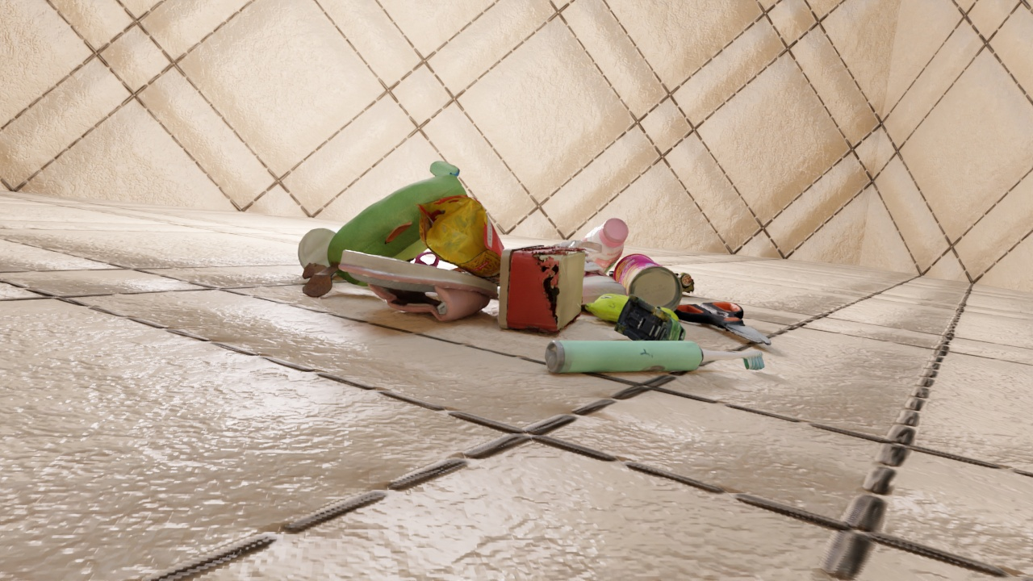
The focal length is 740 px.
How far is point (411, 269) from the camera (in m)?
0.999
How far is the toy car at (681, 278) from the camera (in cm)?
126.6
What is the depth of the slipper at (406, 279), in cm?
79.1
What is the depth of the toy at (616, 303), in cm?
87.8
